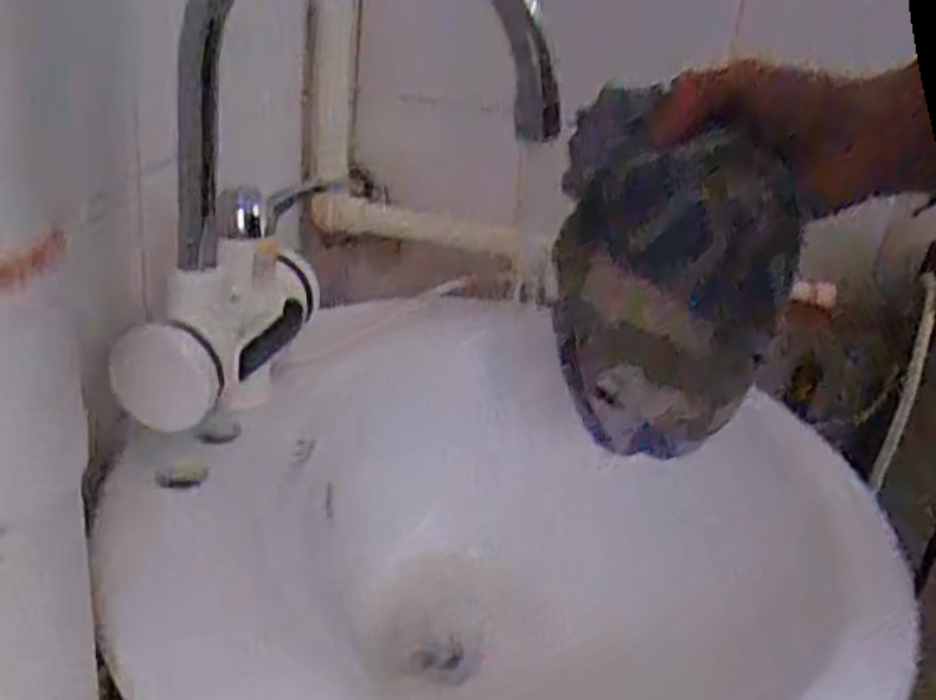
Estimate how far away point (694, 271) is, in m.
0.47
